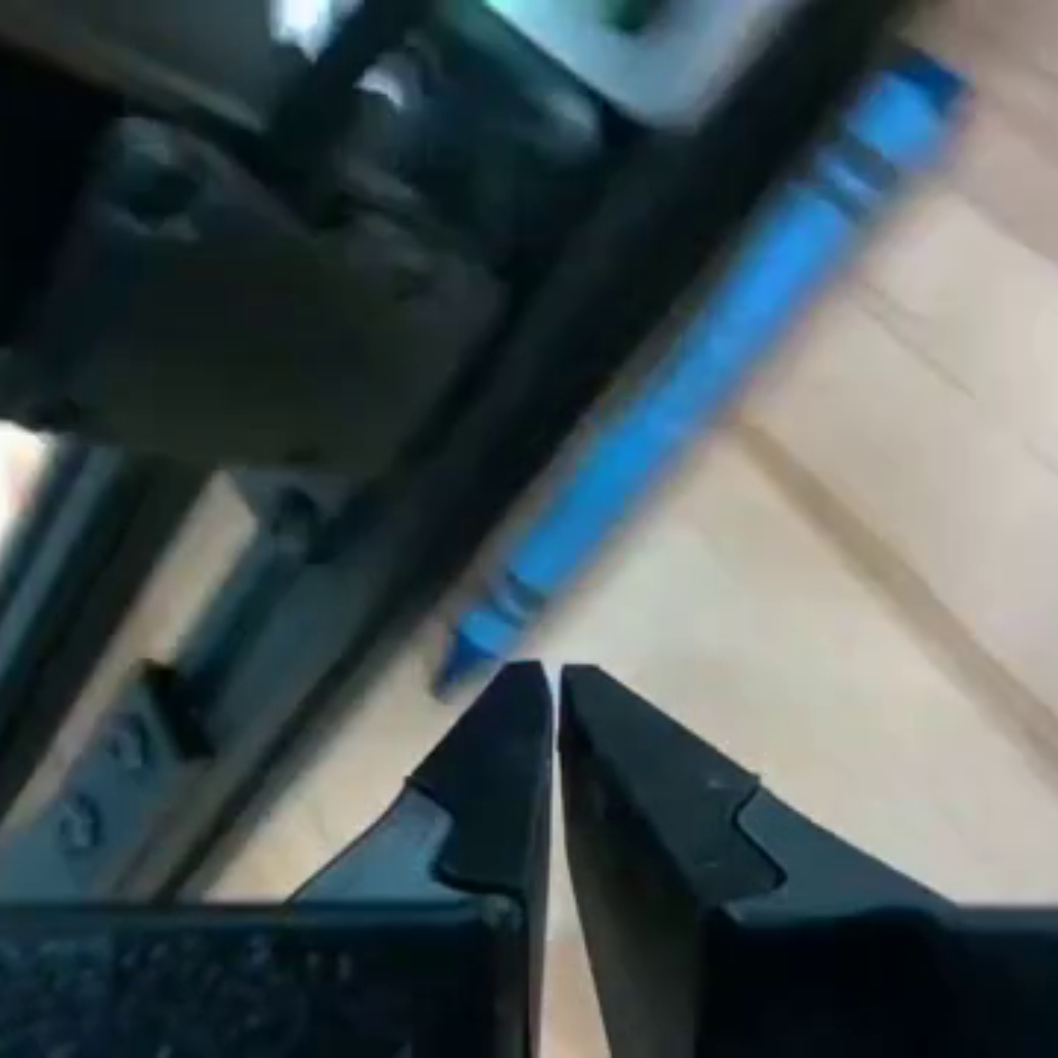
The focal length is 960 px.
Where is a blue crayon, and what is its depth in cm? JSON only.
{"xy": [697, 351], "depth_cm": 10.4}
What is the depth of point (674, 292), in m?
0.105
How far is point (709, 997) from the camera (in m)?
0.060
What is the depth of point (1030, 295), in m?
0.091
